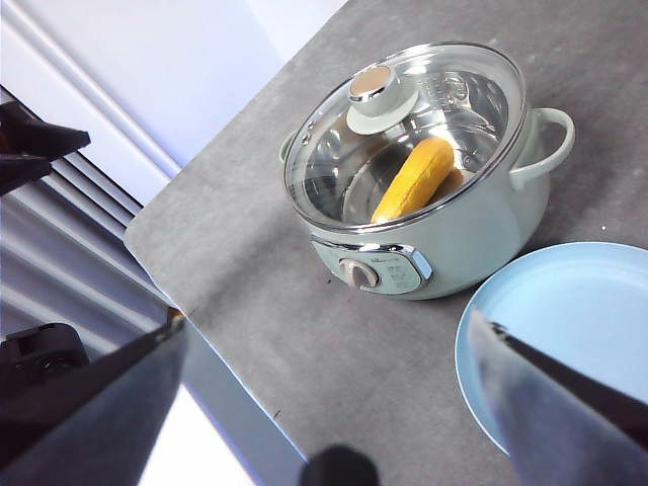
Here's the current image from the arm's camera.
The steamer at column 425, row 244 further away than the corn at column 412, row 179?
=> no
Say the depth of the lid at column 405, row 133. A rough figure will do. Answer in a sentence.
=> Along the camera's viewing axis, the lid at column 405, row 133 is 523 millimetres out.
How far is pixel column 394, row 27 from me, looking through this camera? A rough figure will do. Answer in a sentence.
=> The camera is separated from pixel column 394, row 27 by 835 millimetres.
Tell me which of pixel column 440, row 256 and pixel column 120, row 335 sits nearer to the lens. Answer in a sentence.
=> Out of pixel column 440, row 256 and pixel column 120, row 335, closest to the camera is pixel column 440, row 256.
